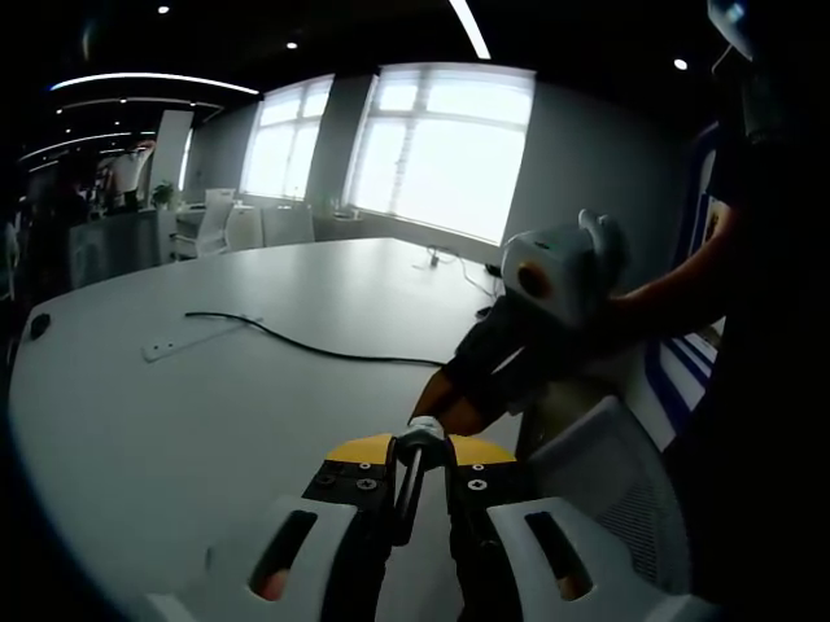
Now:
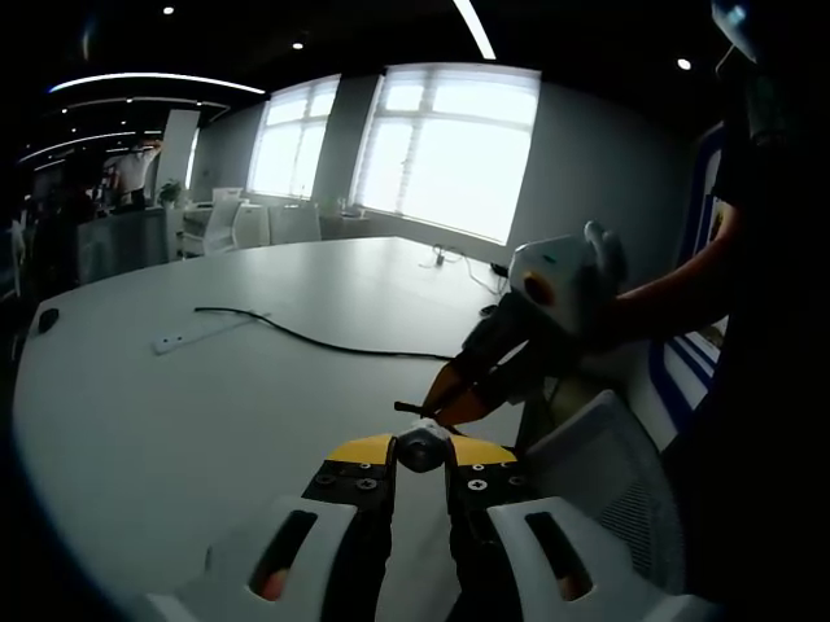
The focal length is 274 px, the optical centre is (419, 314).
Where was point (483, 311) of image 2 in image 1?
[478, 313]
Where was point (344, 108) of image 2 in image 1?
[337, 108]
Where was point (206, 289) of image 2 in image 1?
[198, 293]
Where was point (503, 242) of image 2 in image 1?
[498, 243]
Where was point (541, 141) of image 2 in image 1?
[536, 141]
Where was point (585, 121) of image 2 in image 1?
[580, 120]
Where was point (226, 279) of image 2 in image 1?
[218, 282]
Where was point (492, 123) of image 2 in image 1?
[486, 123]
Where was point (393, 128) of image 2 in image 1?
[387, 129]
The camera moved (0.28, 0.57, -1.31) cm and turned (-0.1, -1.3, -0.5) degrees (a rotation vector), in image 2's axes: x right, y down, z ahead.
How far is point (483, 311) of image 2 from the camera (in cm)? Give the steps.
Same point in image 1: (478, 313)
Lens distortion: small
With the camera's turn undone = (478, 313) rotated by (0.1, 1.3, 0.5) degrees = (485, 313)
Shift in x = 485 - 483 = 2 px, too small to triangulate
Depth by eye: about 91.3 cm
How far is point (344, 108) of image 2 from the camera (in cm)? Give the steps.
Same point in image 1: (337, 108)
Lens distortion: too large to triangulate
Depth by eye: about 258.6 cm
